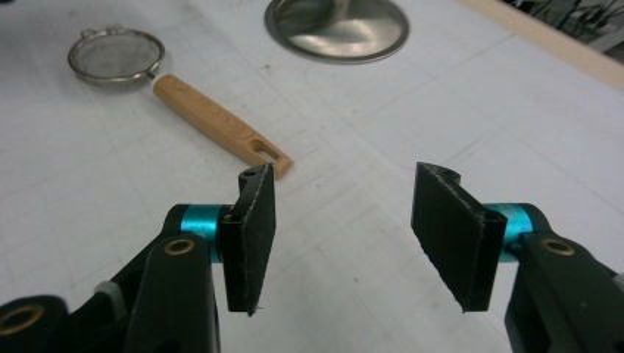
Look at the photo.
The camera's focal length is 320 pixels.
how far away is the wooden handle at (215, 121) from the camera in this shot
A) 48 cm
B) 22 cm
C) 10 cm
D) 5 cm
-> B
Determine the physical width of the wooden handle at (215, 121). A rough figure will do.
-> 2 cm
